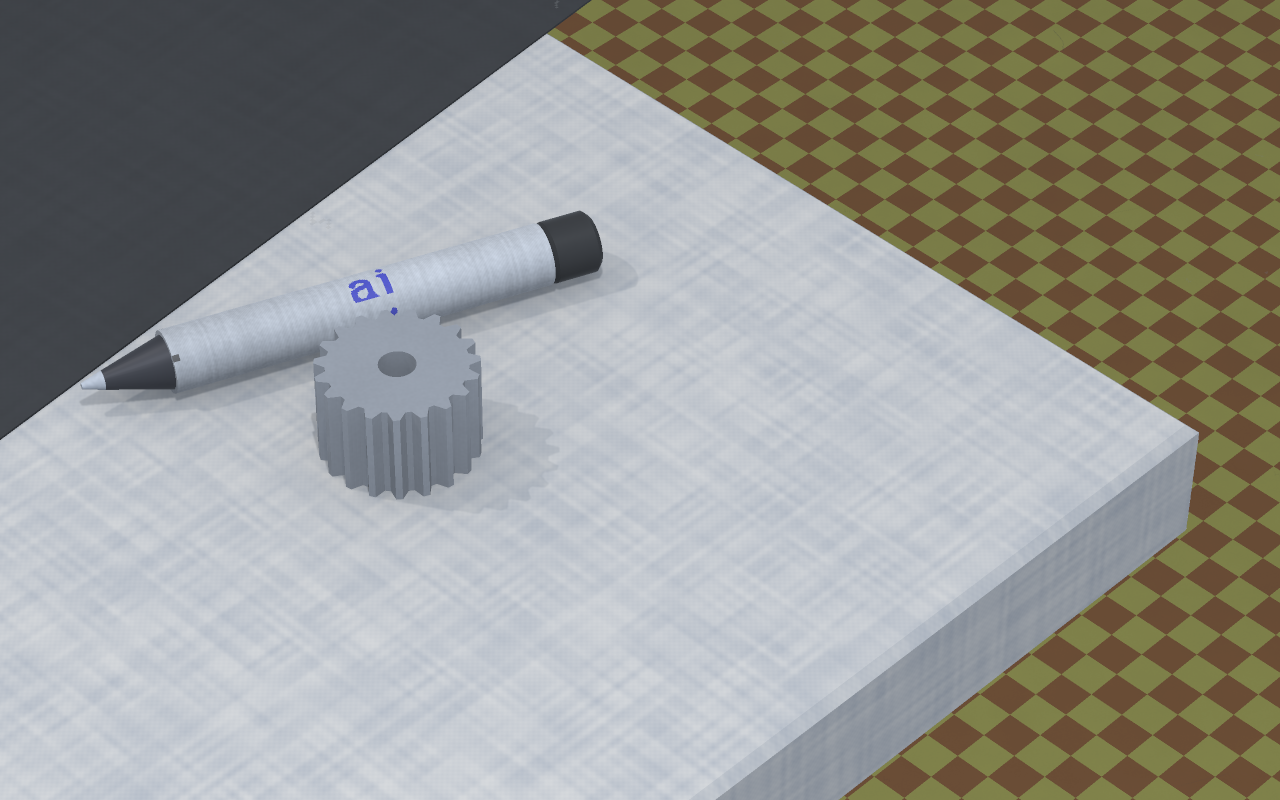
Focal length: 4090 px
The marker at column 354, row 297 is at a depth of 778 mm.
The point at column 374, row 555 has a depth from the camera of 743 mm.
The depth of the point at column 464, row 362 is 752 mm.
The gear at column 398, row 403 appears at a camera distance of 744 mm.
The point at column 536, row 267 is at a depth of 790 mm.
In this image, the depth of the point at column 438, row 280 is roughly 783 mm.
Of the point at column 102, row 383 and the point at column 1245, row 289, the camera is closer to the point at column 102, row 383.
